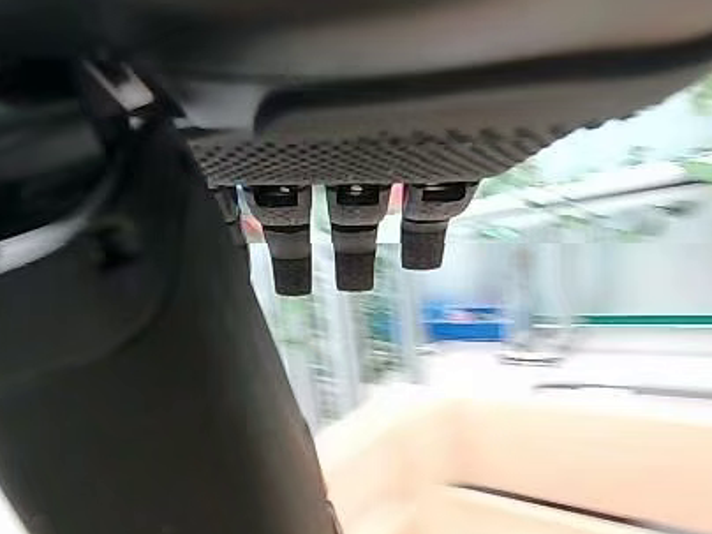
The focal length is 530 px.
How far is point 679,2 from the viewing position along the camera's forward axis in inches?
2.01

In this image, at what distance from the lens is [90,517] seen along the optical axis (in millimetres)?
59

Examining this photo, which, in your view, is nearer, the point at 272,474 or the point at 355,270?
the point at 272,474

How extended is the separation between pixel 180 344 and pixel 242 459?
1.8cm

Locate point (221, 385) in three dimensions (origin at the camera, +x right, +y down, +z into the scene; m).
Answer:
(-0.016, 0.014, 0.062)

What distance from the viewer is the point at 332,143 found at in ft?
0.22

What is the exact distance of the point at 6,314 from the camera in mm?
51

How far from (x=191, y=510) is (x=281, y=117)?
0.05m

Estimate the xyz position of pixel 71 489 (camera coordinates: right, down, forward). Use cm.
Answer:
(-3.3, 2.6, 5.7)

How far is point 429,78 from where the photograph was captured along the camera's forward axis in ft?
0.18

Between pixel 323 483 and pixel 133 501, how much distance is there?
0.103ft

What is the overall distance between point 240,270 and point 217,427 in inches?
0.78

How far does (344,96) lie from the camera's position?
5.5cm

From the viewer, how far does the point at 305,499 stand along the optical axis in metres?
0.08

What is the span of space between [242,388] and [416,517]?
283 millimetres

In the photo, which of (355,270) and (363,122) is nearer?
(363,122)

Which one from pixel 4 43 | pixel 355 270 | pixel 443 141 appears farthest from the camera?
pixel 355 270

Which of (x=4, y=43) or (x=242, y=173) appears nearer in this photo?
(x=4, y=43)

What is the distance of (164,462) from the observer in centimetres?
6.0

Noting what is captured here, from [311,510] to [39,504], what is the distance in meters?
0.04

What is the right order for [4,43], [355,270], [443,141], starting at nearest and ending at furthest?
[4,43]
[443,141]
[355,270]

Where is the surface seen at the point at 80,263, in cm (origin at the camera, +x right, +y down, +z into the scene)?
(-2.8, 0.0, 5.2)

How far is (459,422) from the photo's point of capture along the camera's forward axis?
0.972ft
